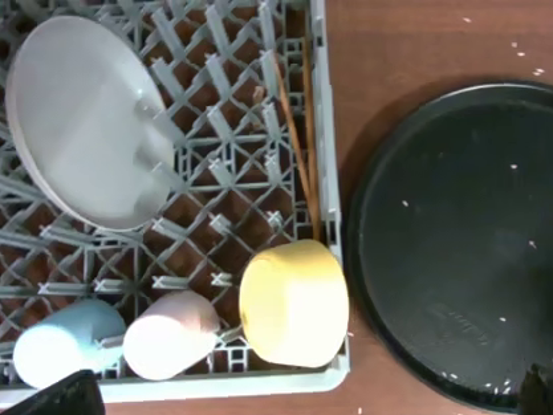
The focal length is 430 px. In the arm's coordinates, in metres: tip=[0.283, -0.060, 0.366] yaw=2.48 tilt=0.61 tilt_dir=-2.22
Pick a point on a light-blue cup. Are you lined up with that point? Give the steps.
Light-blue cup: at (62, 348)
Going straight down, the gripper lands at: (313, 330)
Offset right in the picture ≈ -0.213 m
Offset up in the picture ≈ -0.019 m
Picture right, in the arm's axes = (cos(yaw), sin(yaw)) = (cos(2.48), sin(2.48)) = (-0.789, 0.614)
Picture up, in the arm's axes = (-sin(yaw), cos(yaw)) = (-0.614, -0.789)
Move = offset right × picture right + offset up × picture up = -0.213 × (-0.789, 0.614) + (-0.019) × (-0.614, -0.789) = (0.180, -0.116) m
Goal = tip + move = (0.283, -0.060) + (0.180, -0.116) = (0.463, -0.176) m
Length of the move = √(0.180² + (-0.116)²) = 0.214 m
Lined up (within 0.02 m)? 0.214 ≥ 0.02, so no
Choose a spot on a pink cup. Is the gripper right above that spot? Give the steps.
Pink cup: at (171, 336)
Going straight down, the gripper lands at: (313, 330)
Offset right in the picture ≈ -0.121 m
Offset up in the picture ≈ -0.008 m
Picture right, in the arm's axes = (cos(yaw), sin(yaw)) = (cos(2.48), sin(2.48)) = (-0.789, 0.614)
Picture up, in the arm's axes = (-sin(yaw), cos(yaw)) = (-0.614, -0.789)
Move = offset right × picture right + offset up × picture up = -0.121 × (-0.789, 0.614) + (-0.008) × (-0.614, -0.789) = (0.100, -0.068) m
Goal = tip + move = (0.283, -0.060) + (0.100, -0.068) = (0.383, -0.128) m
Length of the move = √(0.100² + (-0.068)²) = 0.121 m
Lined up (within 0.02 m)? 0.121 ≥ 0.02, so no
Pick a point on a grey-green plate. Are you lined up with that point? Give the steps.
Grey-green plate: at (88, 119)
Going straight down, the gripper lands at: (313, 330)
Offset right in the picture ≈ -0.208 m
Offset up in the picture ≈ 0.184 m
Picture right, in the arm's axes = (cos(yaw), sin(yaw)) = (cos(2.48), sin(2.48)) = (-0.789, 0.614)
Picture up, in the arm's axes = (-sin(yaw), cos(yaw)) = (-0.614, -0.789)
Move = offset right × picture right + offset up × picture up = -0.208 × (-0.789, 0.614) + 0.184 × (-0.614, -0.789) = (0.051, -0.273) m
Goal = tip + move = (0.283, -0.060) + (0.051, -0.273) = (0.334, -0.333) m
Length of the move = √(0.051² + (-0.273)²) = 0.278 m
Lined up (within 0.02 m)? 0.278 ≥ 0.02, so no
